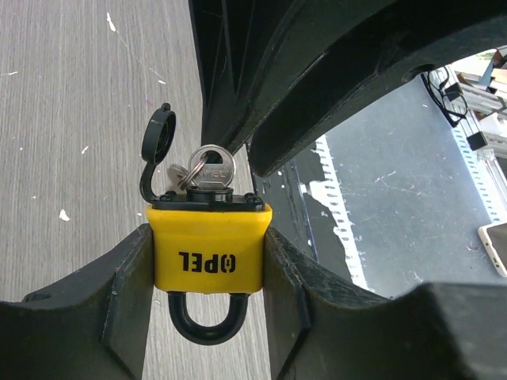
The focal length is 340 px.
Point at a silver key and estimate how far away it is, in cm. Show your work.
Pixel: (215, 174)
Edges: (189, 167), (234, 167)
Apparent size = 234 − 189 = 45 px
Real size ≈ 1.8 cm
Distance = focal length × real size / apparent size = 340 × 1.8 / 45 = 13.6 cm
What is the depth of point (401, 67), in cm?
10.9
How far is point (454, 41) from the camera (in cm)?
9.6
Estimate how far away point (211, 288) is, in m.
0.132
